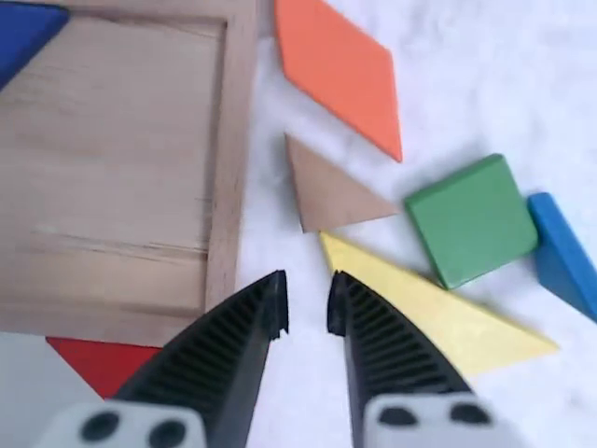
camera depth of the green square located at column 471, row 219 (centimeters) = 14.2
